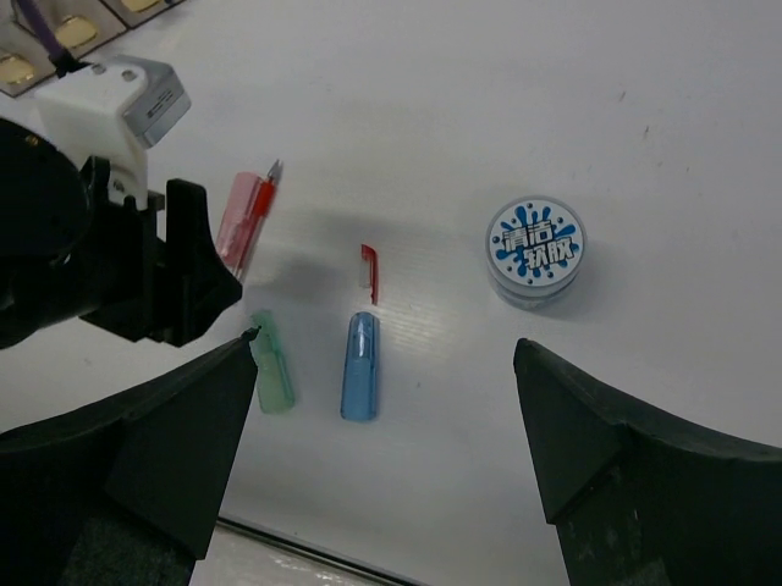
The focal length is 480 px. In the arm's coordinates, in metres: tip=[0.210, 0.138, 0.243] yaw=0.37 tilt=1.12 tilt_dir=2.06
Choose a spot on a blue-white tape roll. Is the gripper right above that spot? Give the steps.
Blue-white tape roll: pixel (535, 249)
Where the gripper would land: (467, 382)
Offset right in the picture: about 0.053 m
Offset up in the picture: about 0.079 m
Picture right, in the arm's axes = (cos(yaw), sin(yaw)) = (cos(0.37), sin(0.37)) = (0.932, 0.362)
Picture up, in the arm's axes = (-sin(yaw), cos(yaw)) = (-0.362, 0.932)
Move = offset right * picture right + offset up * picture up = 0.053 * (0.932, 0.362) + 0.079 * (-0.362, 0.932) = (0.021, 0.093) m
Goal = tip + move = (0.210, 0.138) + (0.021, 0.093) = (0.231, 0.231) m
Length of the move = sqrt(0.021^2 + 0.093^2) = 0.095 m
Lined up (within 0.02 m)? 0.095 >= 0.02, so no
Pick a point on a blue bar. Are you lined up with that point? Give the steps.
Blue bar: pixel (357, 365)
Where the gripper would land: (467, 382)
Offset right in the picture: about -0.083 m
Offset up in the picture: about 0.013 m
Picture right, in the arm's axes = (cos(yaw), sin(yaw)) = (cos(0.37), sin(0.37)) = (0.932, 0.362)
Picture up, in the arm's axes = (-sin(yaw), cos(yaw)) = (-0.362, 0.932)
Move = offset right * picture right + offset up * picture up = -0.083 * (0.932, 0.362) + 0.013 * (-0.362, 0.932) = (-0.082, -0.018) m
Goal = tip + move = (0.210, 0.138) + (-0.082, -0.018) = (0.128, 0.120) m
Length of the move = sqrt((-0.082)^2 + (-0.018)^2) = 0.084 m
Lined up (within 0.02 m)? 0.084 >= 0.02, so no
